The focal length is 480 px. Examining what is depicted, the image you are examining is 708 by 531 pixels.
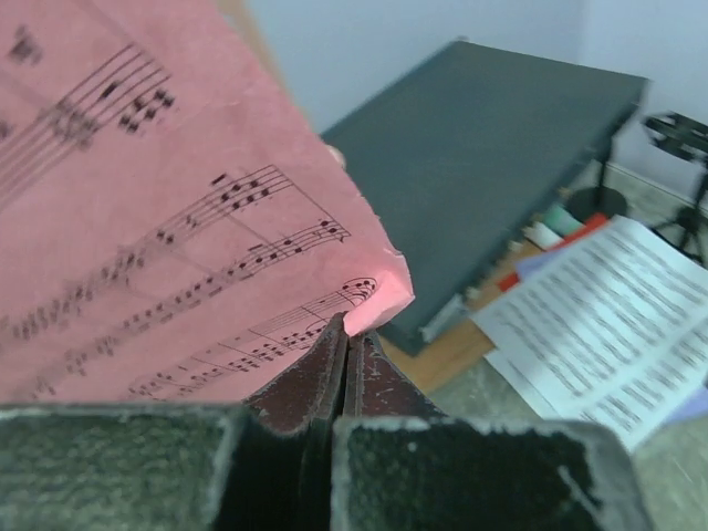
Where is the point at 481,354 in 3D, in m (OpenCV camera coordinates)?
(0.187, 0.130, 0.690)

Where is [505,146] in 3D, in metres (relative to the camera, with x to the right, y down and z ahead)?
(0.165, -0.130, 0.515)

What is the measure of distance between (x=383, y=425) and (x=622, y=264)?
774 mm

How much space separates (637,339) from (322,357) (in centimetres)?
67.7

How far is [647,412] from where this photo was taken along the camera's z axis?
0.58 m

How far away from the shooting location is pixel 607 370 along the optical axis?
0.63 m

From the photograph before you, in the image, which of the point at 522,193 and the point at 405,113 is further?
the point at 405,113

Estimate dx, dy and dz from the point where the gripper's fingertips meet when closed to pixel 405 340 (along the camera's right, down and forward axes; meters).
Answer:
(0.044, 0.044, 0.251)

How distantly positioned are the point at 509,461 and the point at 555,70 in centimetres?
67.1

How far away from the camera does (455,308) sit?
1.382 feet

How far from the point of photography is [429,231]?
0.45 meters

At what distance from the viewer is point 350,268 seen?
14.0 cm

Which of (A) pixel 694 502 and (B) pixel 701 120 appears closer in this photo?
(A) pixel 694 502

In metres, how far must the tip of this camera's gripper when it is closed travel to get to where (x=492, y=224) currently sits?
0.33

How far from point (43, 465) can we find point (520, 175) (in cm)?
49.6

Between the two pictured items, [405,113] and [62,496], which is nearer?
[62,496]

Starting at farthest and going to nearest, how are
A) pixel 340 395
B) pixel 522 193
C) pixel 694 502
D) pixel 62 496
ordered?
pixel 694 502
pixel 522 193
pixel 340 395
pixel 62 496

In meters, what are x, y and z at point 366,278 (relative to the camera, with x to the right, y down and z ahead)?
(0.004, 0.004, 0.142)

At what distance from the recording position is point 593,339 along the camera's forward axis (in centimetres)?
66.0

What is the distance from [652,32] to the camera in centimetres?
76.9

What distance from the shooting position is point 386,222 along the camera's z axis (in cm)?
47.5

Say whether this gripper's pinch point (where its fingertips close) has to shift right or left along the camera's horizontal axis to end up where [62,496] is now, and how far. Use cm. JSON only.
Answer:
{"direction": "left", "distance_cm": 1.9}

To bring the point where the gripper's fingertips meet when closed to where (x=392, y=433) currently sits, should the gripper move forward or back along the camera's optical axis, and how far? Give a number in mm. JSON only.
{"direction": "back", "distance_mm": 116}

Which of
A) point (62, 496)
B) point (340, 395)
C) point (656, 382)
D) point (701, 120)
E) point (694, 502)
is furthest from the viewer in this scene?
point (701, 120)

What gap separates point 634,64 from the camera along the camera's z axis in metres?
0.82

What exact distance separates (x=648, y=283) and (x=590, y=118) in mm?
293

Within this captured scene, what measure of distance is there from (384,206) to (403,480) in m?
0.47
